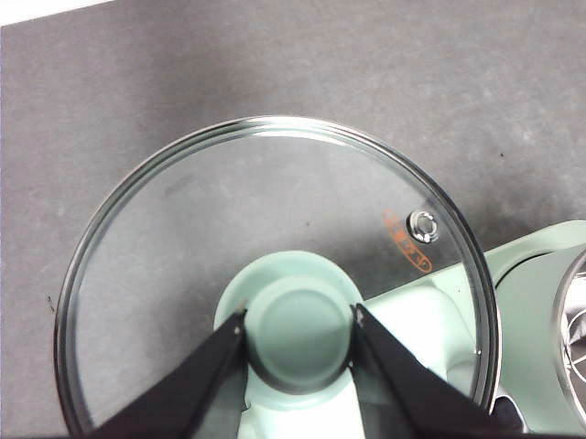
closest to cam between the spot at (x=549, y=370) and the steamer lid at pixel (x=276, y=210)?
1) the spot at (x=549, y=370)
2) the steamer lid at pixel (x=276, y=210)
1
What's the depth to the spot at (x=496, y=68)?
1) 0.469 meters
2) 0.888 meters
1
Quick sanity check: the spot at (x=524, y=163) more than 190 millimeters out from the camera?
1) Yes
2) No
1
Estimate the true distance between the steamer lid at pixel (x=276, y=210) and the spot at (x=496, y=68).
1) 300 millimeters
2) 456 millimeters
1
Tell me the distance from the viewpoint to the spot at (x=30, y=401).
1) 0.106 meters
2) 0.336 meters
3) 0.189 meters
2
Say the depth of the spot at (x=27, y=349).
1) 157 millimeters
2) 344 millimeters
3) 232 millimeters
2
